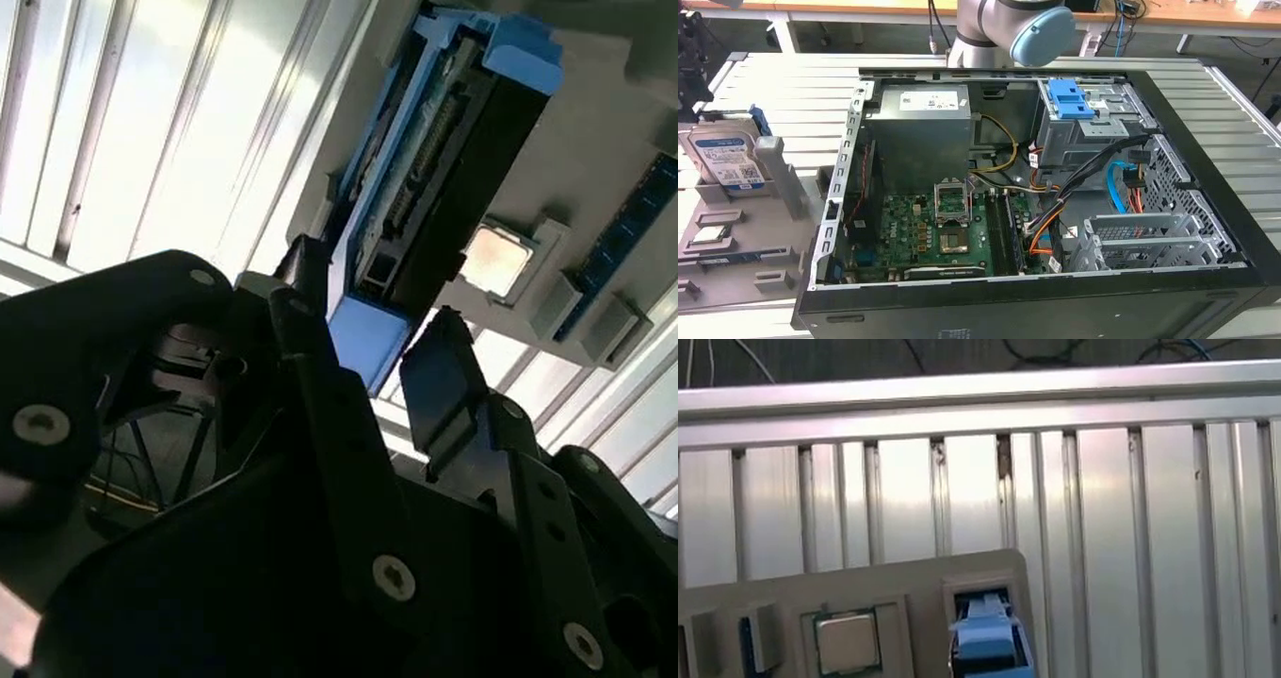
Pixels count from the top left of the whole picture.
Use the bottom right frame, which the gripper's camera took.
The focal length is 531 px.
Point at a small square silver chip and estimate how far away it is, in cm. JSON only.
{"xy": [846, 645], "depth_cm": 29.7}
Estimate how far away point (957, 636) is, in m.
0.160
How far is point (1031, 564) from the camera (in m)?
0.318
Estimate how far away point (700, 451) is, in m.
0.318
